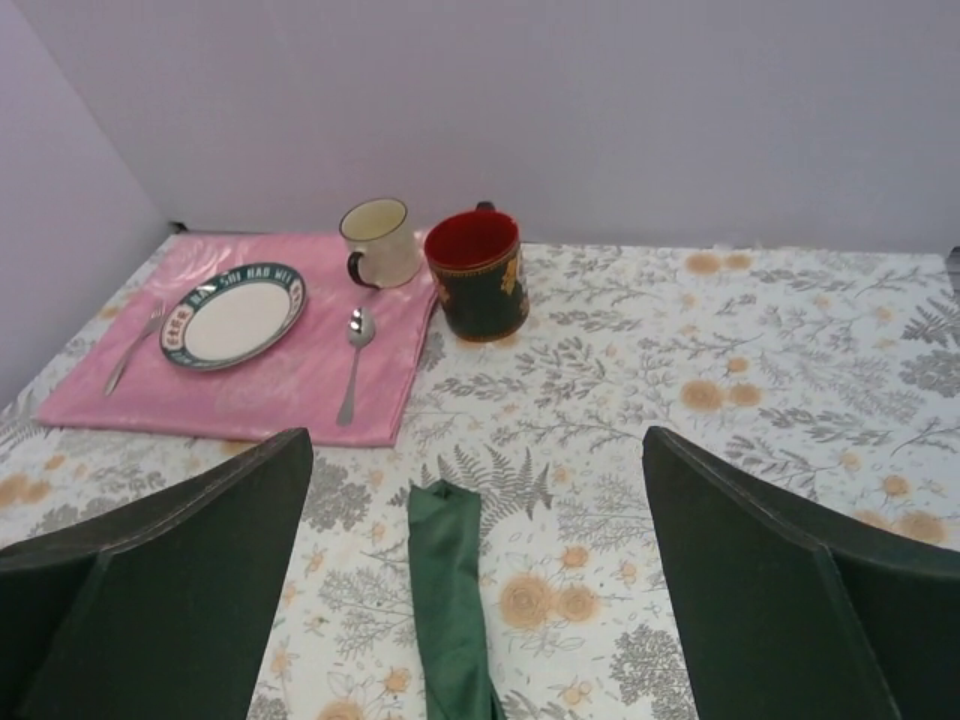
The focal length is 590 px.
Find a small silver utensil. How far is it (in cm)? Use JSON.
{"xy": [362, 329], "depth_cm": 71.0}
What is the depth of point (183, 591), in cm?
8.7
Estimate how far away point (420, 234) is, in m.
0.82
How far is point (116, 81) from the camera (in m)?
0.82
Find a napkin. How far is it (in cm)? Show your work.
Location: (444, 510)
Edge pixels: (412, 607), (479, 599)
Size in the image = √((479 - 412)² + (607 - 599)²) = 67 px
Actual size ≈ 5.6 cm
Distance = focal length × actual size / size in the image = 590 × 5.6 / 67 = 49.3 cm
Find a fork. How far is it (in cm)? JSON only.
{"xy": [155, 321], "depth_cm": 82.0}
